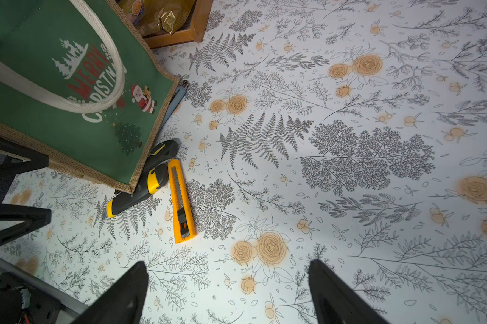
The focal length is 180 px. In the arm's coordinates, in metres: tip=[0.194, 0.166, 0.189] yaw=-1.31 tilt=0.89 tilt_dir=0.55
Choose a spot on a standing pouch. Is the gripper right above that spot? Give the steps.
Standing pouch: at (45, 119)
Where the gripper would land: (269, 255)
Offset right in the image ≈ -0.256 m
Offset up in the image ≈ 0.150 m
Image right, in the arm's axes = (cos(yaw), sin(yaw)) = (cos(-1.31), sin(-1.31)) = (0.258, -0.966)
Image up, in the arm's axes = (-sin(yaw), cos(yaw)) = (0.966, 0.258)
Move = offset right × image right + offset up × image up = -0.256 × (0.258, -0.966) + 0.150 × (0.966, 0.258) = (0.079, 0.286) m
New position = tip + move = (0.194, 0.166) + (0.079, 0.286) = (0.273, 0.452) m
Distance to move = √(0.079² + 0.286²) = 0.297 m
Lined up (within 0.02 m)? 0.297 ≥ 0.02, so no
